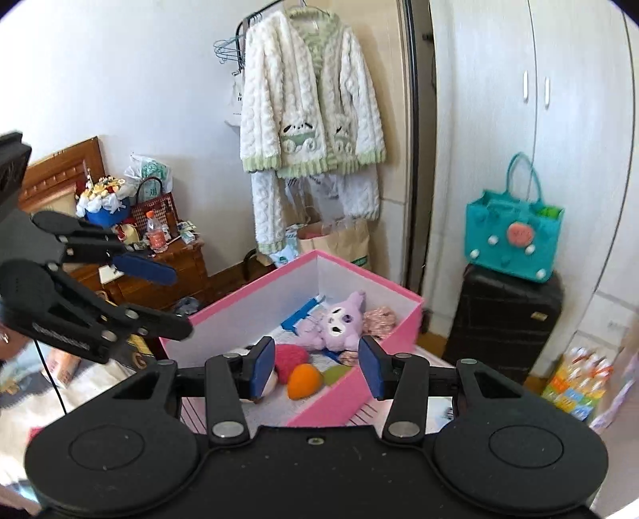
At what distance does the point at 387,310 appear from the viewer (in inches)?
16.27

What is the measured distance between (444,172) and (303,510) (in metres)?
1.097

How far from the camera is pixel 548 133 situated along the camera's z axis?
0.618 metres

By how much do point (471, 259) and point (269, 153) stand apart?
72.8cm

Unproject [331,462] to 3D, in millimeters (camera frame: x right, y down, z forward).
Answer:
(3, 34, 48)

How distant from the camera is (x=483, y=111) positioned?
73.6cm

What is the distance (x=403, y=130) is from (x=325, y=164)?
38.1 centimetres

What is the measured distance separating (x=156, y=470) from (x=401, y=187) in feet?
4.300

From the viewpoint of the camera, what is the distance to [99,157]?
3.237ft

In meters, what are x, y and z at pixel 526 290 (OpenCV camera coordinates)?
(0.625, 0.040, 0.723)

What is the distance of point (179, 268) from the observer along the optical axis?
113.7 cm

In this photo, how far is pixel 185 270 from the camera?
1.160 meters

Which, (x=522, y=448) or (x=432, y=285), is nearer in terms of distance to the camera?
(x=522, y=448)

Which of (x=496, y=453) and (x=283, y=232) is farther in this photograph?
(x=283, y=232)

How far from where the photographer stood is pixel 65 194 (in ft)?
2.972

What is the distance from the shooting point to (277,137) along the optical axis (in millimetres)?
895

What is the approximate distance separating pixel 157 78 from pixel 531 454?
1.569 m

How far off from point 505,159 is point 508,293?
432 millimetres

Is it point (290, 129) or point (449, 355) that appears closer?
point (290, 129)

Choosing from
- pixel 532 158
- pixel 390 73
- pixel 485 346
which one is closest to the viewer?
pixel 532 158

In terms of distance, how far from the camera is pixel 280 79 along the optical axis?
81.0 centimetres

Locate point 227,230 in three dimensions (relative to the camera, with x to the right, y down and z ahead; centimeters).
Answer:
(-49.1, -26.2, 162.2)

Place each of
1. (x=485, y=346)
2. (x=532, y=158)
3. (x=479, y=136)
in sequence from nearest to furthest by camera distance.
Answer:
(x=532, y=158)
(x=479, y=136)
(x=485, y=346)
